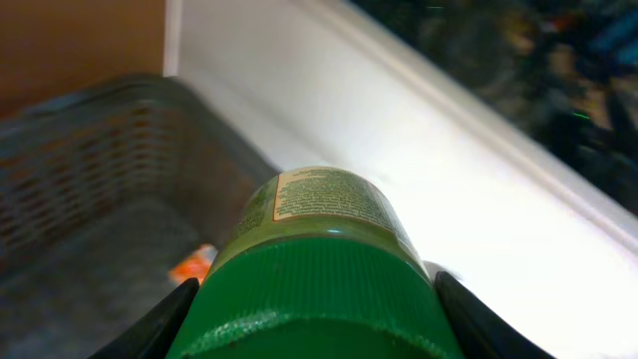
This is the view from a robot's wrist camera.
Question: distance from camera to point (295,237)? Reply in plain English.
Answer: 3.0 inches or so.

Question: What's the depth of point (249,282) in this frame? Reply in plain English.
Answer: About 2.6 inches from the camera.

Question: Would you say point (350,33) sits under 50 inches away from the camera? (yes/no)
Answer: Yes

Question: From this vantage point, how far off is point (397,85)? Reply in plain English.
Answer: Estimated at 20.6 inches.

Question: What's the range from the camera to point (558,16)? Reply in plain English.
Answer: Roughly 41.4 inches from the viewpoint.

